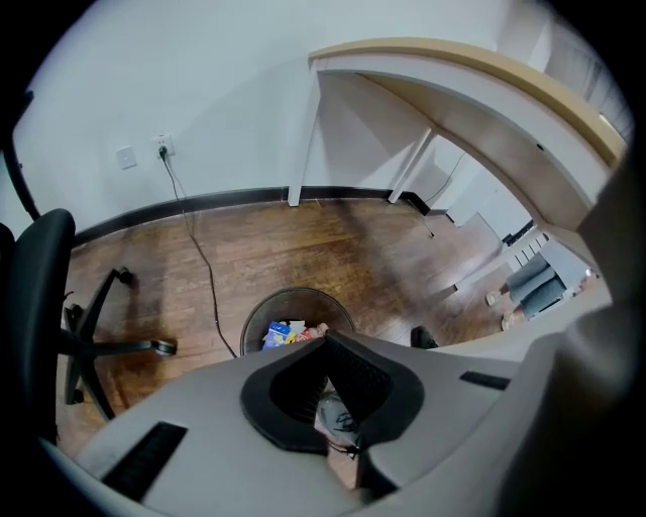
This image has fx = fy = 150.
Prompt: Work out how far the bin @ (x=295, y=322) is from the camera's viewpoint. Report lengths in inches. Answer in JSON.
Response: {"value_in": 19.1}

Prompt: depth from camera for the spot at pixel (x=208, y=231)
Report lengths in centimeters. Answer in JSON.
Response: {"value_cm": 61.5}

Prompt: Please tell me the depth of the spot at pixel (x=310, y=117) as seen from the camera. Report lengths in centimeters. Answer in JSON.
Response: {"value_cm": 49.2}

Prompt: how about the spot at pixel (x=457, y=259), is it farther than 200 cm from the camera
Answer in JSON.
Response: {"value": false}

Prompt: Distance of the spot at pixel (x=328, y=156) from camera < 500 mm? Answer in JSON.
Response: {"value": false}

